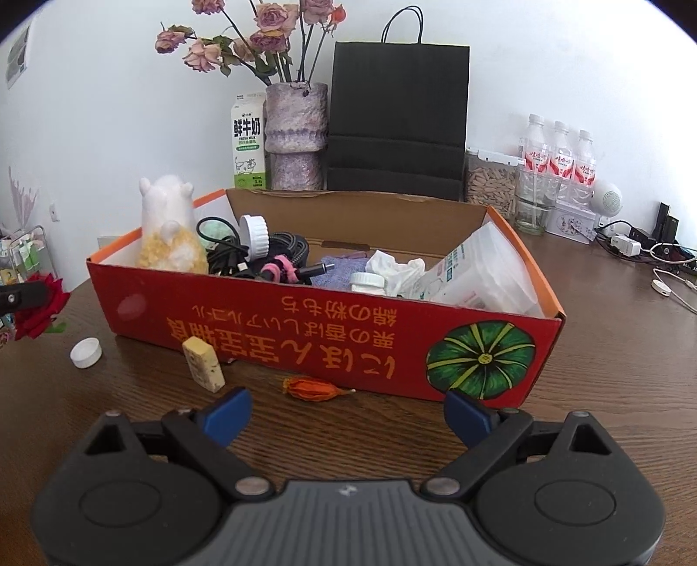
By my estimate, the box at <305, 322> is 0.171 m from the camera.
The depth of the white bottle cap at <86, 353> is 0.197 m.
The z-distance from the camera to the spot at pixel <284, 396> is 0.191 m.
Of the cream block at <204, 364> and the spot at pixel <167, 71>, the more distant from the viewpoint is the spot at pixel <167, 71>.
Seen from the camera, the plush alpaca at <170, 231> lies at a depth of 0.183 m.
Given the orange dried flower at <312, 390> and the spot at pixel <311, 210>, the farther one from the lens is the spot at pixel <311, 210>.
The spot at pixel <574, 260> appears at a camera distance of 0.413 m.
The camera is separated from the spot at pixel <379, 291> by 0.270 m.
